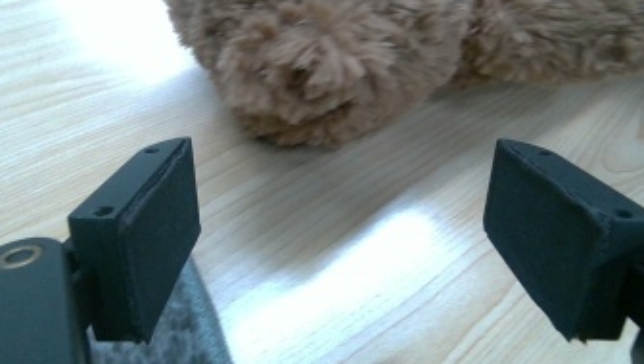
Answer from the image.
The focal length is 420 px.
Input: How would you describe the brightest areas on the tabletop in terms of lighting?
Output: Bright, overexposed glare
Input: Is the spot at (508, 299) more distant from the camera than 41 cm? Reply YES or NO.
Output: NO
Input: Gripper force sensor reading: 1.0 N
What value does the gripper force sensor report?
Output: The gripper force sensor reports a value of 1.0 N.
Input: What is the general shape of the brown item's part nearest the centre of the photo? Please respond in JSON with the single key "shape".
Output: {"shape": "rounded"}
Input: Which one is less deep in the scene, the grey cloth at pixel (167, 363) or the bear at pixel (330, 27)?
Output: the grey cloth
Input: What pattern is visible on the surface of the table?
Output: The table surface displays a light wood-grain pattern.
